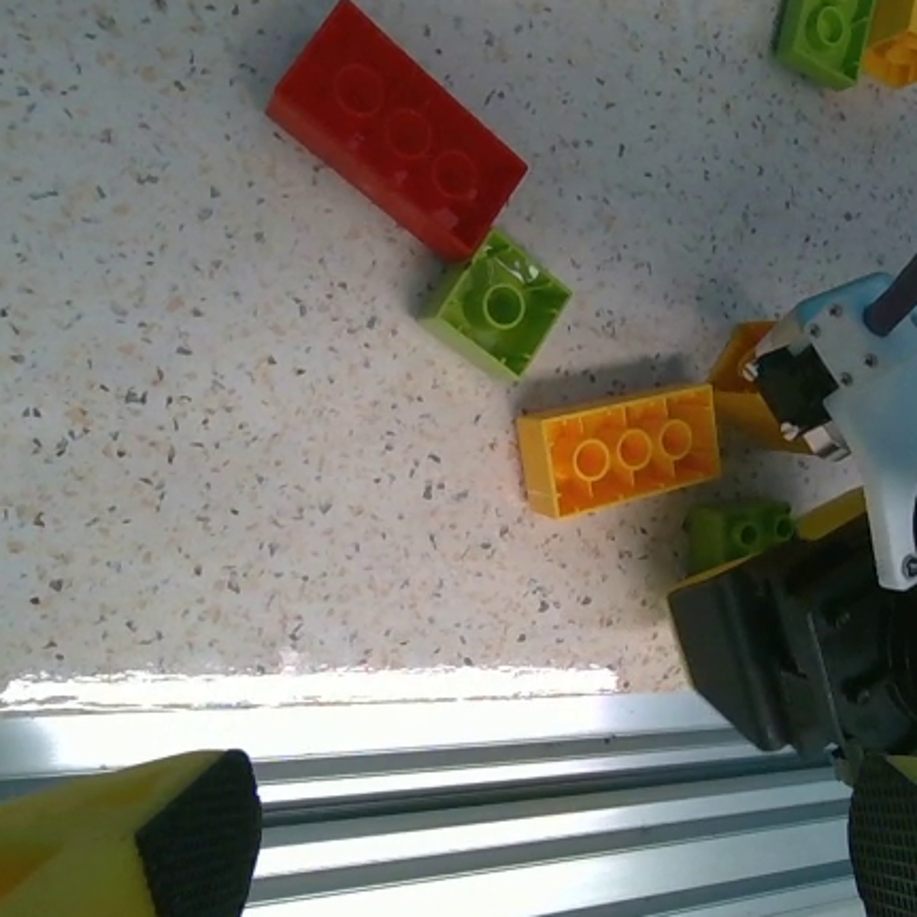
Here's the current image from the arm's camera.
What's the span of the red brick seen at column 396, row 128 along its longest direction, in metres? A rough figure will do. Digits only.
0.06
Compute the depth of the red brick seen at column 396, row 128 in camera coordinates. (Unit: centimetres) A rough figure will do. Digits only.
22
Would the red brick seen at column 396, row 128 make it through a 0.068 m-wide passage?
Yes
